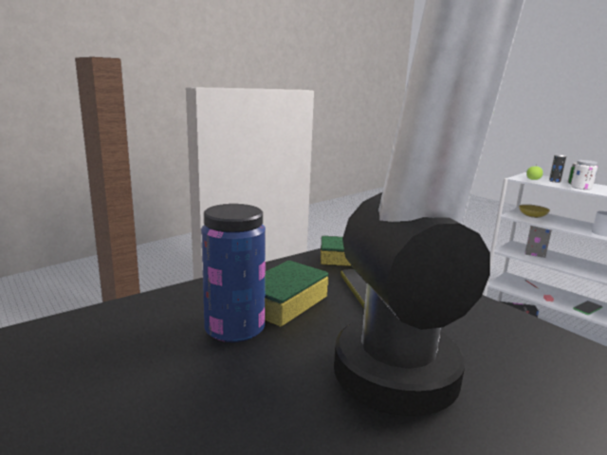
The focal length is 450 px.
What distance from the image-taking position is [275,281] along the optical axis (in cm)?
58.8

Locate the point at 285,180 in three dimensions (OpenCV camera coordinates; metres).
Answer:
(-0.095, -0.242, 2.315)

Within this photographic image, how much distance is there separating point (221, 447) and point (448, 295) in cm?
22.8

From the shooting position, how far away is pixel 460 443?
0.38m

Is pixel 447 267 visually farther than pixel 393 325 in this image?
No

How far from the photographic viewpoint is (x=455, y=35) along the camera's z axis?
0.34m

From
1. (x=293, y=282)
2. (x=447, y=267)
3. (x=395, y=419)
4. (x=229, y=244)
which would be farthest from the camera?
(x=293, y=282)

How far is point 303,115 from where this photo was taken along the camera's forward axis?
227.3 cm

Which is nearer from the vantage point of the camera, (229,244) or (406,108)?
(406,108)

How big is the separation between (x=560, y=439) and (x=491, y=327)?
188 mm

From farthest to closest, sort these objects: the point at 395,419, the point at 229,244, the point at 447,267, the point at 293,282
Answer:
the point at 293,282
the point at 229,244
the point at 395,419
the point at 447,267

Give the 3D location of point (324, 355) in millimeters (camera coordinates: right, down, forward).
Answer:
(24, 142, 497)

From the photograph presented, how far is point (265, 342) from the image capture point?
517mm

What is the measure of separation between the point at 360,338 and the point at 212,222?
0.20 meters

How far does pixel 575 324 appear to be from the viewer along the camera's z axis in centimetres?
245.9

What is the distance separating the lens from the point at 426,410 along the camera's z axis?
40.8 centimetres

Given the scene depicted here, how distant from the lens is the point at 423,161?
1.213ft

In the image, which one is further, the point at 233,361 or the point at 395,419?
the point at 233,361

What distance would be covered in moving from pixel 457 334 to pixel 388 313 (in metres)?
0.18

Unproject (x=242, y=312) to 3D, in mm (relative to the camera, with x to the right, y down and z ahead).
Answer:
(-68, 94, 499)

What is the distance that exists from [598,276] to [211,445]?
225.8 centimetres

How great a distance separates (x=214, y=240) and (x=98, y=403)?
0.19 meters

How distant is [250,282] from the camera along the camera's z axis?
493 mm
